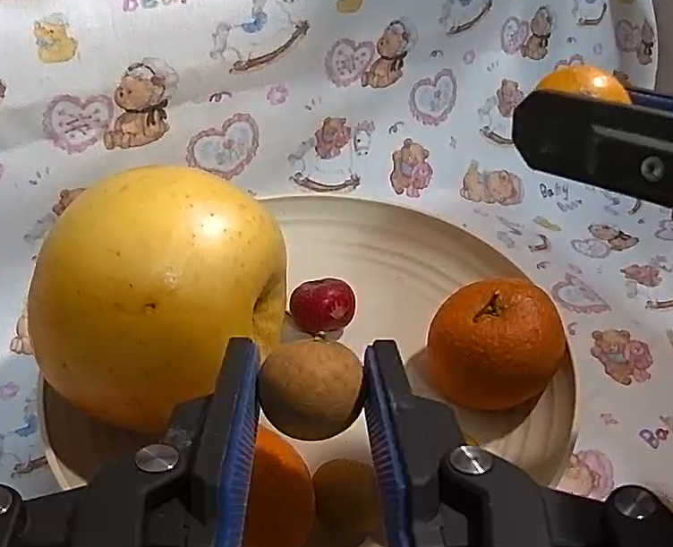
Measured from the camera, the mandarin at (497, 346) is 0.177 m away.
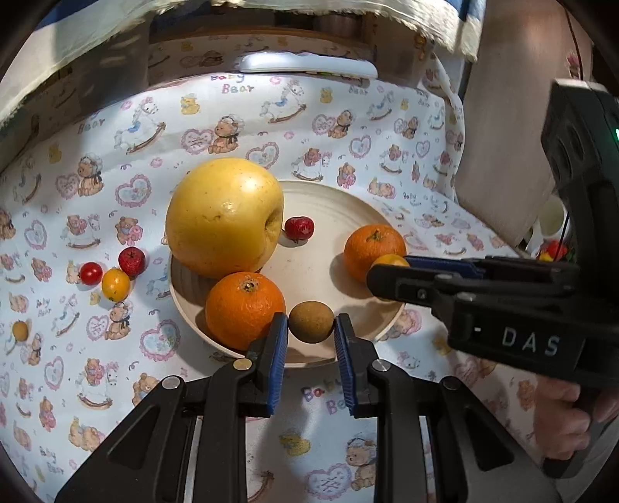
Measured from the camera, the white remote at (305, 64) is 0.165 m away.
